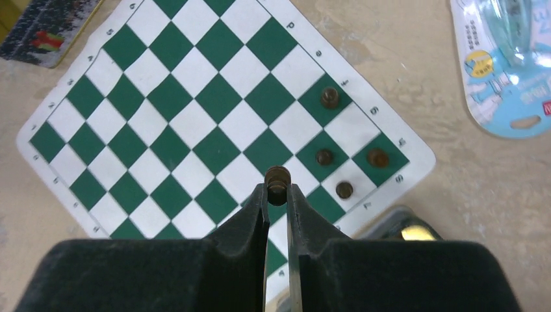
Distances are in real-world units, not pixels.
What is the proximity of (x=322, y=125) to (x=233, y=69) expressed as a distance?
10.3cm

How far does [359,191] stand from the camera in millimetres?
263

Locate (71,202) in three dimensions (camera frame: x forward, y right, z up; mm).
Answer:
(325, -243, -49)

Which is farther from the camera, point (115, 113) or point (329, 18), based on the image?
point (115, 113)

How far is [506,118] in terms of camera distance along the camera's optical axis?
0.770 feet

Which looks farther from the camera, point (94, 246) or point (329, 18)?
point (329, 18)

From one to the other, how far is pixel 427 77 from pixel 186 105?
22.9 centimetres

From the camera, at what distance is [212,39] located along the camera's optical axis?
27.7 cm

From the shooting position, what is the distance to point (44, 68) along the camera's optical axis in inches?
12.48

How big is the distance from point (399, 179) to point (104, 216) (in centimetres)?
31.7

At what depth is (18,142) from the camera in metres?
0.331

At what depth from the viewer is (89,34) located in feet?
0.992

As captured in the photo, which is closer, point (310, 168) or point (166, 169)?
point (310, 168)

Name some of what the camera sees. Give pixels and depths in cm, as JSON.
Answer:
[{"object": "board", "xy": [189, 123], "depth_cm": 28.8}]

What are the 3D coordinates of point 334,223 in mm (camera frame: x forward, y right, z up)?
(270, 52, -60)

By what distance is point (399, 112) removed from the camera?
0.252 metres

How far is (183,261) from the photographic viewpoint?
0.033m

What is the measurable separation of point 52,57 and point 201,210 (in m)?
0.232
